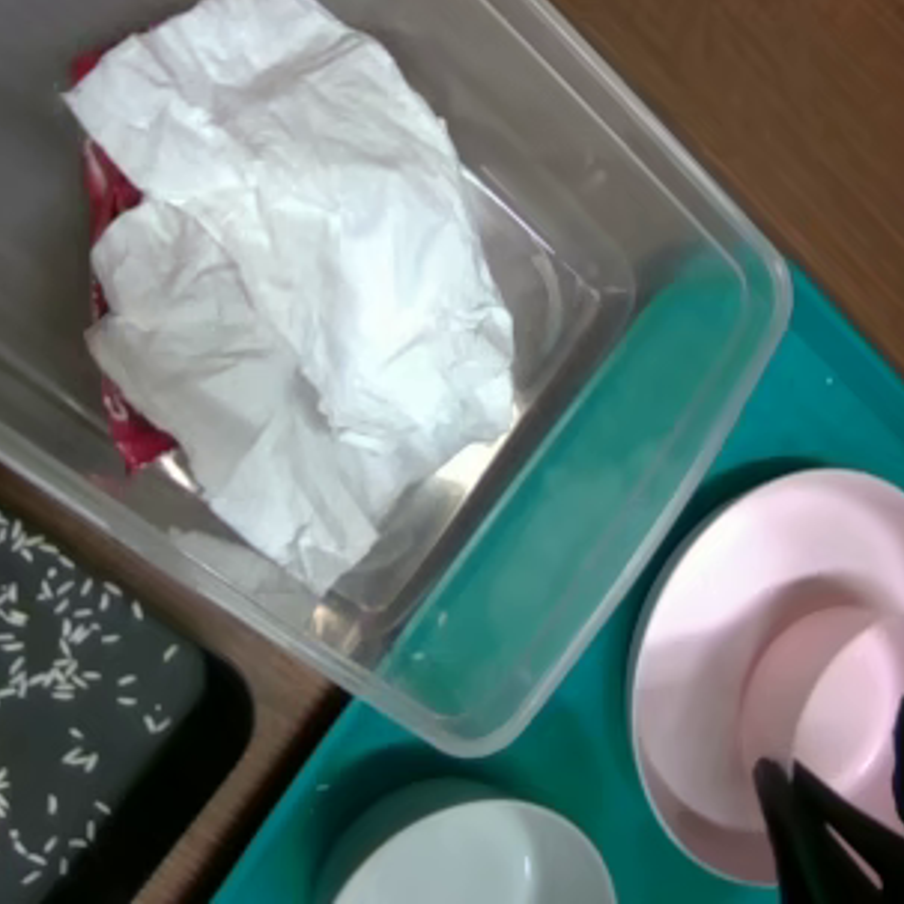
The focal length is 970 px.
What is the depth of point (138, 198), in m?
0.291
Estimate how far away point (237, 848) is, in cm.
36.1
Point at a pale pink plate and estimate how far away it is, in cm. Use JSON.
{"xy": [824, 544], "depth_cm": 44.3}
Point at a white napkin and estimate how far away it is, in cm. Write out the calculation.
Pixel: (299, 338)
Endpoints: (118, 49), (442, 461)
Apparent size = √((442 - 118)² + (461 - 49)²) = 524 px
Actual size ≈ 17.6 cm
Distance = focal length × actual size / apparent size = 970 × 17.6 / 524 = 32.6 cm
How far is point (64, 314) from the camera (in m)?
0.326
